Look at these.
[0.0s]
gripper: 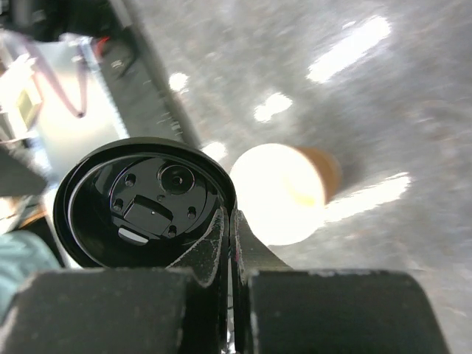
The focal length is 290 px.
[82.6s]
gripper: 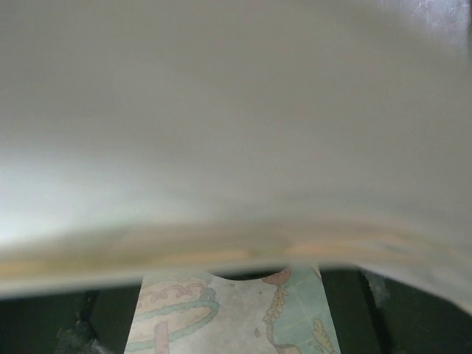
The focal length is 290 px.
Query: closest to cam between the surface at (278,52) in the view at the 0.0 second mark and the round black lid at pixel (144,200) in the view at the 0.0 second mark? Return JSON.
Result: {"result": "round black lid at pixel (144,200) in the view at the 0.0 second mark"}
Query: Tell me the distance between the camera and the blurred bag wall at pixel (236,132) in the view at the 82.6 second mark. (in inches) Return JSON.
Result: {"result_in": 9.3}
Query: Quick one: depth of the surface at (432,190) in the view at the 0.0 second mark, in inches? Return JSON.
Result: {"result_in": 10.1}
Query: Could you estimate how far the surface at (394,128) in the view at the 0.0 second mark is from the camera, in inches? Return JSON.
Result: {"result_in": 10.4}
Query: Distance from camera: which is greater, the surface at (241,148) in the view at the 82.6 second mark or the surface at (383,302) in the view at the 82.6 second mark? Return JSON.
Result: {"result": "surface at (241,148) in the view at the 82.6 second mark"}
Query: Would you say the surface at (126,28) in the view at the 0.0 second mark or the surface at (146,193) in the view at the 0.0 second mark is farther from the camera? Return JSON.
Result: {"result": "surface at (126,28) in the view at the 0.0 second mark"}
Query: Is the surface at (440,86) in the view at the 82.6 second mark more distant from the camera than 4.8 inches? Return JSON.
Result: {"result": true}
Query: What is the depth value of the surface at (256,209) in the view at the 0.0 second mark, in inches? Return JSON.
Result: {"result_in": 11.1}
